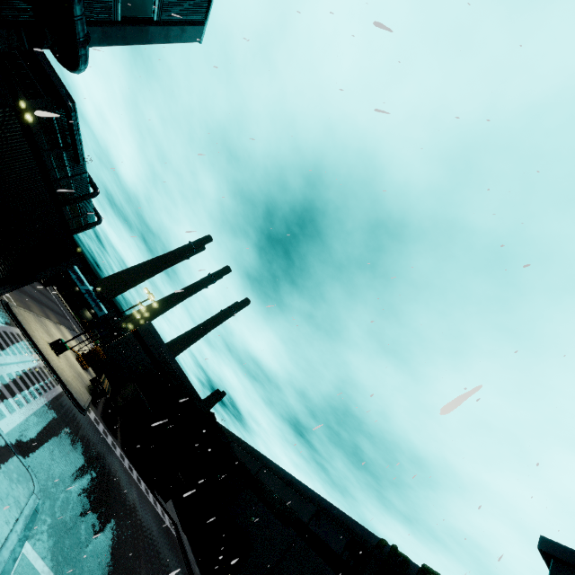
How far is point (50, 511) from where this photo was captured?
10.5 meters

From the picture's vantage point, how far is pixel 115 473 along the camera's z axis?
21.7 meters

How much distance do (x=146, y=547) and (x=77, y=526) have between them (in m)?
8.73

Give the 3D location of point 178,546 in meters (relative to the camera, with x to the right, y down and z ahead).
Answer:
(-9.65, 22.91, 25.41)

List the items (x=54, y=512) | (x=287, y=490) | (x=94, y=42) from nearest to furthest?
(x=54, y=512) → (x=94, y=42) → (x=287, y=490)

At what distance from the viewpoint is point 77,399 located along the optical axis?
78.7 ft

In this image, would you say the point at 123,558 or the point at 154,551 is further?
the point at 154,551

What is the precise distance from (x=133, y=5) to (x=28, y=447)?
61.4 feet

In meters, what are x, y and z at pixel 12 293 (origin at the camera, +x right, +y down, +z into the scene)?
(-26.95, 0.57, 28.14)

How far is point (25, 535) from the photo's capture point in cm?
840

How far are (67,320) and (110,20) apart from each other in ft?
228

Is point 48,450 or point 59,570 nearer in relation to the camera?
point 59,570

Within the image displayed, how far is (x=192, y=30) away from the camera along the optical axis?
13836 mm

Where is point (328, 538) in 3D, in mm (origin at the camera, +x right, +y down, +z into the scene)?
(3168, 19461, 22281)

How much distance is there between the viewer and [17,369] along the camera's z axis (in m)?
16.5

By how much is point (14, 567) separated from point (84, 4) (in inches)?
709

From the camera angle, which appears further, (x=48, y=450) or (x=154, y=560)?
(x=154, y=560)

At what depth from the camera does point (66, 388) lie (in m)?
23.2

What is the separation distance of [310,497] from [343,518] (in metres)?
4.39

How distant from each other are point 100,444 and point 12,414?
42.1ft

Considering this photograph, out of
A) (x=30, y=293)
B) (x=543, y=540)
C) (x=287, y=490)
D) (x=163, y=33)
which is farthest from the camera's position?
(x=30, y=293)

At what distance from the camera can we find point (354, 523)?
22.1 m

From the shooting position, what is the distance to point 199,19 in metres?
13.7
